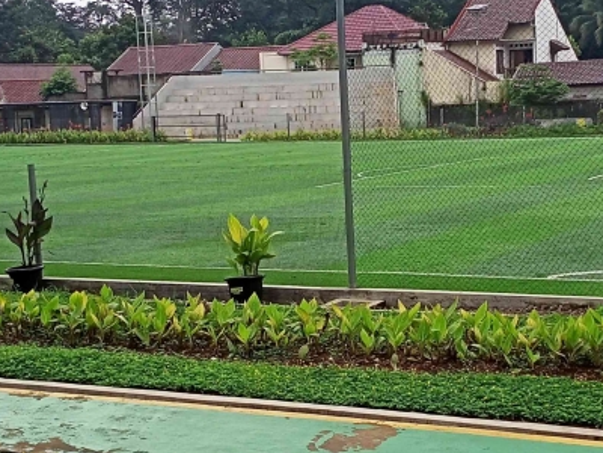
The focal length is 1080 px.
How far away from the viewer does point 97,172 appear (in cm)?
2483

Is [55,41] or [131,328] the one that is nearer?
[131,328]

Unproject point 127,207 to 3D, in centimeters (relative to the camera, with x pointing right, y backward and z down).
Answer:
(-264, -1655, -29)

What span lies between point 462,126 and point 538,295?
5.13ft

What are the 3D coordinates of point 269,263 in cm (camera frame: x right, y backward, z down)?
(-31, -1051, 35)

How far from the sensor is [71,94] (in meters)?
55.8

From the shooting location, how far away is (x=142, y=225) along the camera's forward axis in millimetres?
14210

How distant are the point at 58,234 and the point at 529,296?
7.40 m

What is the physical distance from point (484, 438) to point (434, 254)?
5.63m

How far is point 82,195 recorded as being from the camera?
19190 millimetres

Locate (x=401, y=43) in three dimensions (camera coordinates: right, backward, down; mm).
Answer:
(786, -8412, -1437)

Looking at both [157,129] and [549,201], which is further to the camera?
[157,129]

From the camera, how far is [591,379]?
5993 mm

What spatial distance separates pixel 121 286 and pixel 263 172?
12.6m

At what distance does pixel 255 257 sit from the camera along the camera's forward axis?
8.22 metres

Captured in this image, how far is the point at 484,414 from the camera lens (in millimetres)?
5486

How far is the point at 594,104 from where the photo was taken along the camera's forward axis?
407 inches

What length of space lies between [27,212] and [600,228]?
6309 mm

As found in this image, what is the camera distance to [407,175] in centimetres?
1010

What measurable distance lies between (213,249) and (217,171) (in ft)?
38.2

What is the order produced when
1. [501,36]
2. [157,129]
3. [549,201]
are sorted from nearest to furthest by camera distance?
[501,36] < [549,201] < [157,129]

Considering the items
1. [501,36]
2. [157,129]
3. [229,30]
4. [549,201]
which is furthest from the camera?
[157,129]

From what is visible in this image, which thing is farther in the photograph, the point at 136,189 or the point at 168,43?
the point at 168,43
